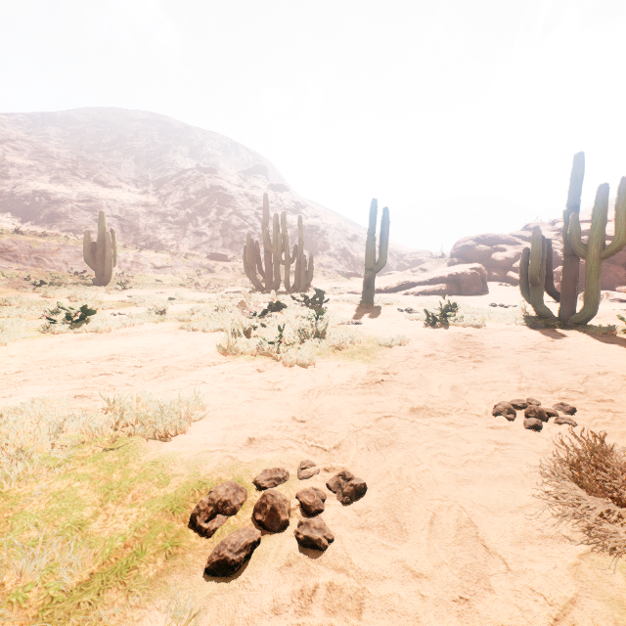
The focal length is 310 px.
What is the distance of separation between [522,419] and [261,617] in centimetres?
247

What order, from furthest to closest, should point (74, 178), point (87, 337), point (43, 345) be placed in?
point (74, 178)
point (87, 337)
point (43, 345)

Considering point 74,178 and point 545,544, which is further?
point 74,178

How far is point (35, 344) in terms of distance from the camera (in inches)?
199

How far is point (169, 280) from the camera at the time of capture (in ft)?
80.8

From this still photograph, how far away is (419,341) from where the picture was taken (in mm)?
5504

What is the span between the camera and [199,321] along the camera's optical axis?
705 cm

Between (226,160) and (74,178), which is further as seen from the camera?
(226,160)

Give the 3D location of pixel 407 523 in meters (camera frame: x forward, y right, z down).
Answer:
(1.50, 0.45, 1.01)

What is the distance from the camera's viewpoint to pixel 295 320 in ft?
23.5

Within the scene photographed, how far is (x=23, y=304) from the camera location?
9.52 metres

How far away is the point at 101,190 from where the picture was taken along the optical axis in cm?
5378

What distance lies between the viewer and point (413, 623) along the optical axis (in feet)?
3.54

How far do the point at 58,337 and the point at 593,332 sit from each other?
10.2m

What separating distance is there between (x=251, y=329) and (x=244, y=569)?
14.6ft

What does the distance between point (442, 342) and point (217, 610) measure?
501 cm

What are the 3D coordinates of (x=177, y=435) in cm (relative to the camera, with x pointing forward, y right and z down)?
(231, -100, 91)

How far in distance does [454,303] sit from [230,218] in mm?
48163

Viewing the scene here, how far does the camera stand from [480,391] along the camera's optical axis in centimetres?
319

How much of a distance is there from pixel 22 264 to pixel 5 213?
3536cm

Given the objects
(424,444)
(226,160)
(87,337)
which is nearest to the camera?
(424,444)

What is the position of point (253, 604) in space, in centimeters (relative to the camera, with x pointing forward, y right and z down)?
(113, -21, 105)

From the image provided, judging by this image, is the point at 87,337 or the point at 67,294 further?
the point at 67,294
